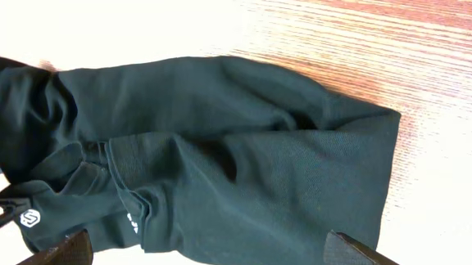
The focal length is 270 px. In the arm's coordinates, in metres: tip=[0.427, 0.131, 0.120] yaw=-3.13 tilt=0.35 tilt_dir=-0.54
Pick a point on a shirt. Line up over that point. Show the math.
Shirt: at (224, 164)
Spot straight below the gripper: (257, 159)
Offset right in the picture ≈ -0.023 m
Offset up in the picture ≈ -0.005 m
Picture right, in the arm's axes = (cos(yaw), sin(yaw)) = (cos(-3.13), sin(-3.13)) = (-1.000, -0.012)
Picture up, in the arm's axes = (-sin(yaw), cos(yaw)) = (0.012, -1.000)
Move = offset right × picture right + offset up × picture up = -0.023 × (-1.000, -0.012) + (-0.005) × (0.012, -1.000) = (0.023, 0.005) m
Goal = tip + move = (0.427, 0.131) + (0.023, 0.005) = (0.450, 0.136) m
Length of the move = √(0.023² + 0.005²) = 0.024 m
Lined up already (within 0.02 m)? 0.024 ≥ 0.02, so no
